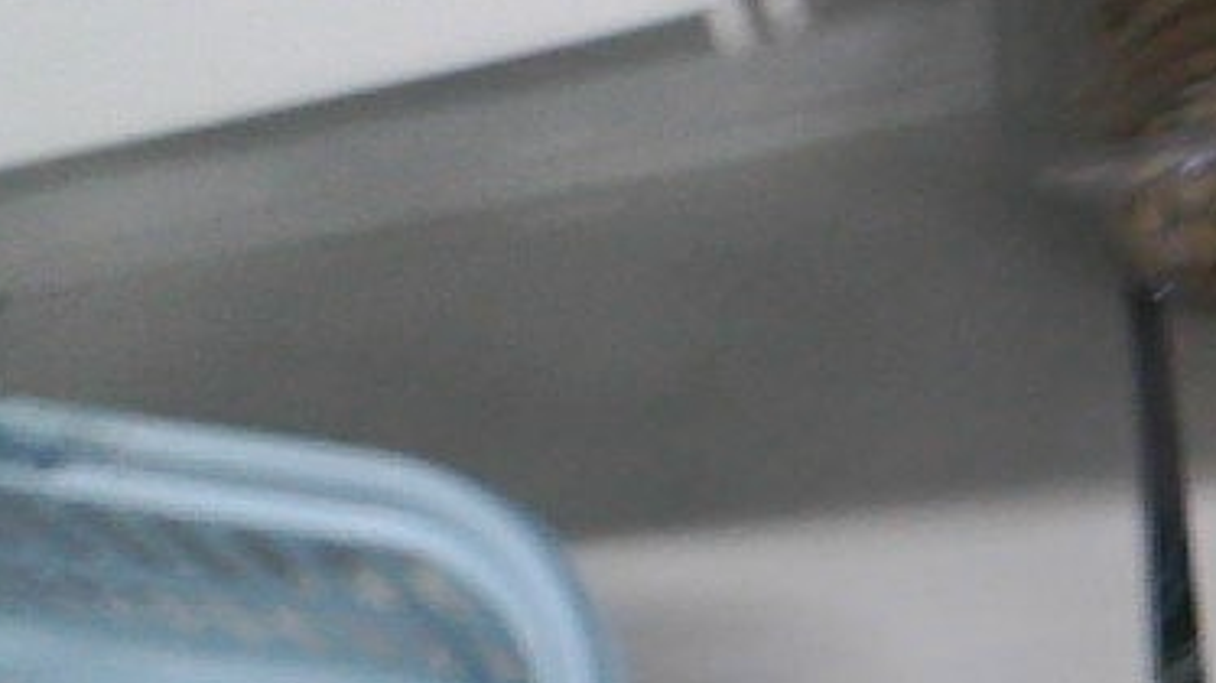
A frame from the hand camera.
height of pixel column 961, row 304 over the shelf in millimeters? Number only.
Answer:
0
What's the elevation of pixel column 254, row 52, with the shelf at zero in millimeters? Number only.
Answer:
278
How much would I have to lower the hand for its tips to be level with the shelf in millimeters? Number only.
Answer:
255
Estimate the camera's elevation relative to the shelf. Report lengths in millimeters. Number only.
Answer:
359
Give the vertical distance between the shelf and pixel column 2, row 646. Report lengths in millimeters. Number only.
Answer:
112
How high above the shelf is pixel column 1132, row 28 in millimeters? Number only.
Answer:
86
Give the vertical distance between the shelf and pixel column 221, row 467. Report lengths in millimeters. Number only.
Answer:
193
